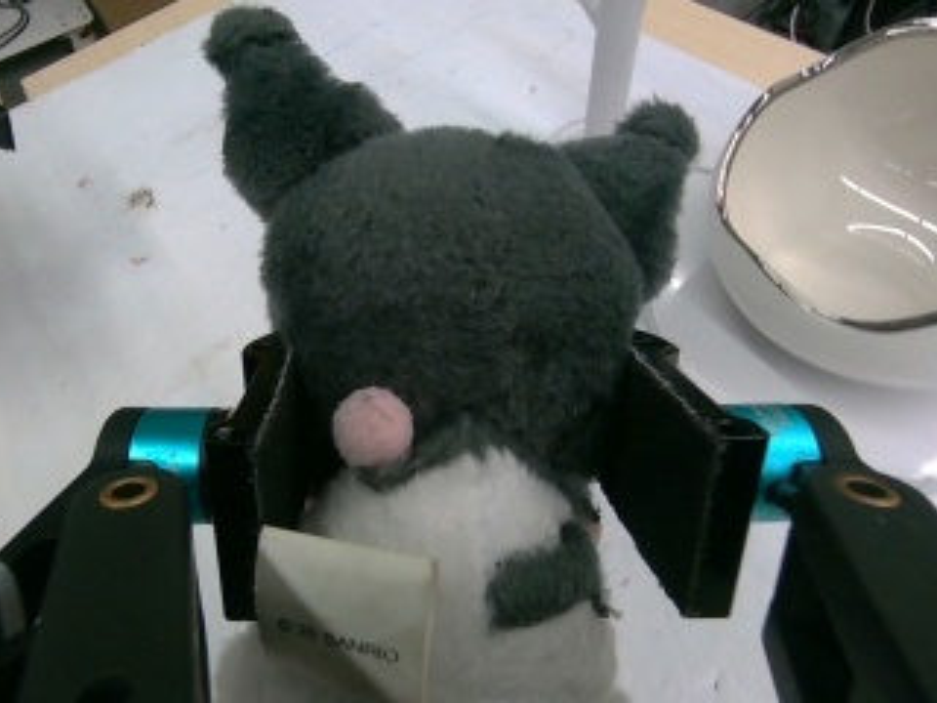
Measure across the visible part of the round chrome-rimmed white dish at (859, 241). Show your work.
True span: about 12.7 cm
Edge pixels: (857, 45), (857, 376)
Apparent span = 376 - 45 = 331 px
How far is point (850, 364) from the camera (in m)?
0.228
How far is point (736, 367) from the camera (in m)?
0.267
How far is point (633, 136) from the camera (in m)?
0.097
